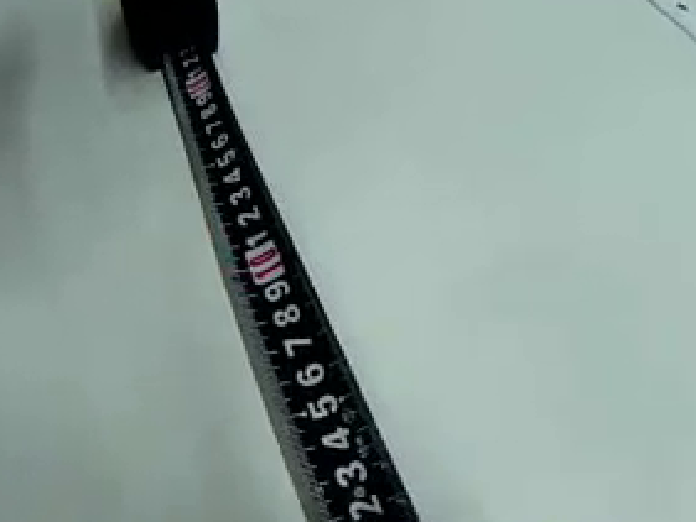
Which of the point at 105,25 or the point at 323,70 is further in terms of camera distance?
the point at 105,25

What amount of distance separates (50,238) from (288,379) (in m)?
0.118

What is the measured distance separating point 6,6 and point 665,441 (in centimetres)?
46.6

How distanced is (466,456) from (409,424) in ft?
0.065

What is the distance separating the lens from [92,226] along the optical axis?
0.614 ft

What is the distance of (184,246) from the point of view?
0.597ft

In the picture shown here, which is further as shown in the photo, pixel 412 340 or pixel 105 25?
pixel 105 25

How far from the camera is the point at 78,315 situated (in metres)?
0.168

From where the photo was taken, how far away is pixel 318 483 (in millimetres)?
126

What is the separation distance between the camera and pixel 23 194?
19.7 centimetres

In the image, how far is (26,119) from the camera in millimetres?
223

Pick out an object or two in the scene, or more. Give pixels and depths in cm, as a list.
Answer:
- blade (273, 285): 15.9 cm

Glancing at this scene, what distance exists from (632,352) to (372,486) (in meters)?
0.103

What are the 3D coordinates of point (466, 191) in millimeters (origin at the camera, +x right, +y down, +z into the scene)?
(45, -27, 195)

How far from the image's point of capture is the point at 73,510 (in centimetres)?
13.3

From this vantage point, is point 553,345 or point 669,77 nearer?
point 553,345

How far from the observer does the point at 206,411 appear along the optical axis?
0.151m

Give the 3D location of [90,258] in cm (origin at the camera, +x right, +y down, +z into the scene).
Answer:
(-9.6, -0.2, 17.9)
